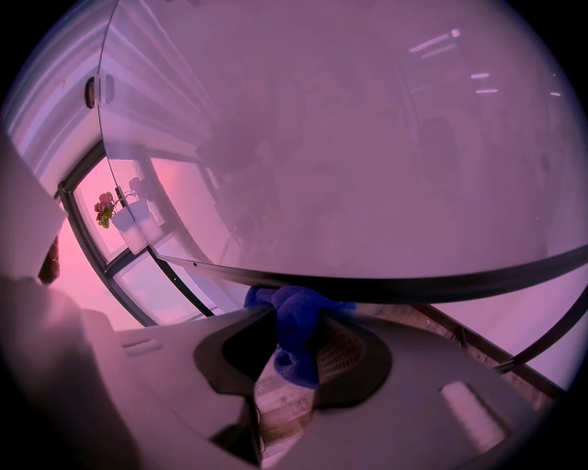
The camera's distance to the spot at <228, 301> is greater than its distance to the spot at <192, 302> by 28.1 cm.
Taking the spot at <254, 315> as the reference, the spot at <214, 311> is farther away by 99.1 cm.
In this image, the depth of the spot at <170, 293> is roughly 93.7 cm.
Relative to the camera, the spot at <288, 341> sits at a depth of 8.8 cm.
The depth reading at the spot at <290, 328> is 8.6 cm.
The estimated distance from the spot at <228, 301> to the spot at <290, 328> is 95.3 cm.
